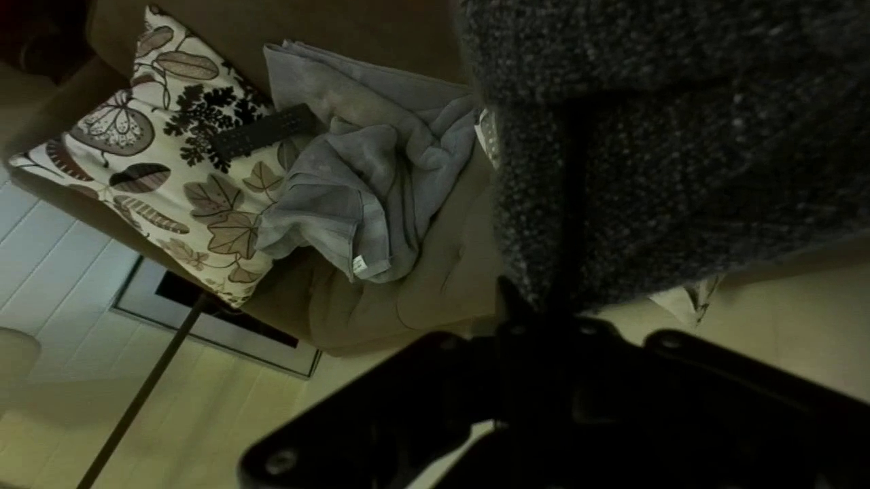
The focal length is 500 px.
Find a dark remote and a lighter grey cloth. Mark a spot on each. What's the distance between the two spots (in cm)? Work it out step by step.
Dark remote: at (264, 132), depth ~ 84.3 cm
Lighter grey cloth: at (367, 184), depth ~ 84.0 cm
Offset across the image ~ 19.4 cm
Depth offset = 84.3 - 84.0 = 0.3 cm
Total distance = sqrt(offset across the image**2 + depth offset**2) = sqrt(19.4**2 + 0.3**2) = 19.4 cm
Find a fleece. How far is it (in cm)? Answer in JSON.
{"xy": [680, 176], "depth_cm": 11.4}
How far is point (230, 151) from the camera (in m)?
0.840
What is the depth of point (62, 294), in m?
1.129
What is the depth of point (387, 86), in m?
0.785
